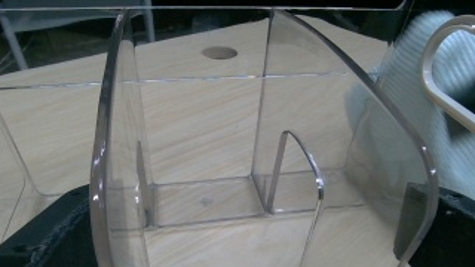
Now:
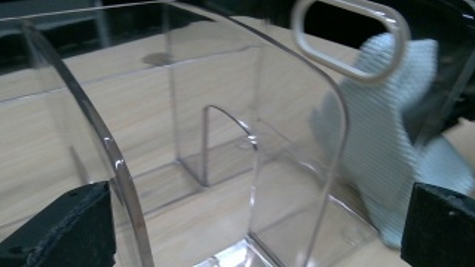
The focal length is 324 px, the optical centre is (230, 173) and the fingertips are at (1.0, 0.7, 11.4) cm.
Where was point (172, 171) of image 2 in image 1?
[242, 185]
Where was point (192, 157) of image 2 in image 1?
[263, 178]
